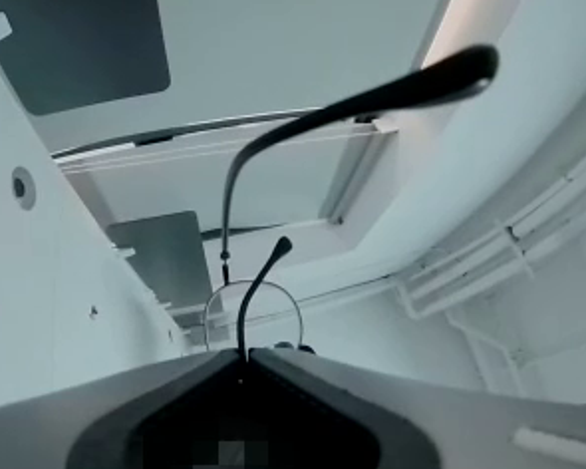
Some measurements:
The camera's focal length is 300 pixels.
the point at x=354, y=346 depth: 2.50 m
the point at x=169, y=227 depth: 0.74 m
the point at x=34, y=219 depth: 0.37 m
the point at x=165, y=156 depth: 0.85 m
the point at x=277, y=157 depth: 1.04 m
